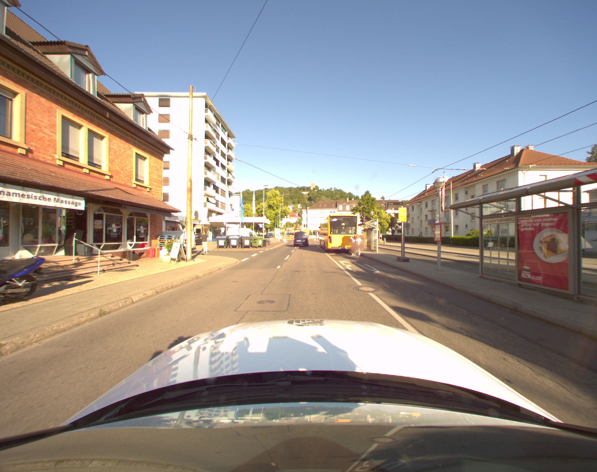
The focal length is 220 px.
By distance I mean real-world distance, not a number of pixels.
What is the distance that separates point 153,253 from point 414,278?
1536 cm

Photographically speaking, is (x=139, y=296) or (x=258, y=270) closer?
(x=139, y=296)

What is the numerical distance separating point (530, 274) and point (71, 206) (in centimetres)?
1495

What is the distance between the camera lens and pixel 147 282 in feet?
23.8

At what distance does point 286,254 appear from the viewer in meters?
18.5

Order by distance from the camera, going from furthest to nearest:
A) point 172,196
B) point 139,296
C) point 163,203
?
point 172,196 → point 163,203 → point 139,296

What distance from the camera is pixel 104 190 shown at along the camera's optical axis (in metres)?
10.2

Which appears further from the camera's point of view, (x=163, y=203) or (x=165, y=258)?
(x=163, y=203)

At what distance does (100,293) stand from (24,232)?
5.55 m

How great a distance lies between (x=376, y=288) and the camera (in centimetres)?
651

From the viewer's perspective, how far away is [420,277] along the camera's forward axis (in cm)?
827

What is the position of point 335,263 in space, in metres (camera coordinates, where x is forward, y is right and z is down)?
(12.36, 1.81, 1.56)

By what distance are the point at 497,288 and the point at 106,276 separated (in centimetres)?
1253

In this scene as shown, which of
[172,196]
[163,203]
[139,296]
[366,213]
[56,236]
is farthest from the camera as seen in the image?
[366,213]

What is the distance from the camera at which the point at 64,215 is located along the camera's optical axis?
940cm

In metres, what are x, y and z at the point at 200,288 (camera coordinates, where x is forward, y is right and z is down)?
(6.81, -3.12, 1.62)

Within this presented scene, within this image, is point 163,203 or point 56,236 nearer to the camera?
point 56,236

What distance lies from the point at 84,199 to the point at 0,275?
557 centimetres

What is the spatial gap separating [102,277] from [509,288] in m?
12.7

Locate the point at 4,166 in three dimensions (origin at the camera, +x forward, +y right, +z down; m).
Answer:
(6.87, -9.16, -2.05)

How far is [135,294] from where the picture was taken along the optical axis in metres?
5.70

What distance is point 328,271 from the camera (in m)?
9.45

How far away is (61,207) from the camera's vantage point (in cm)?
800
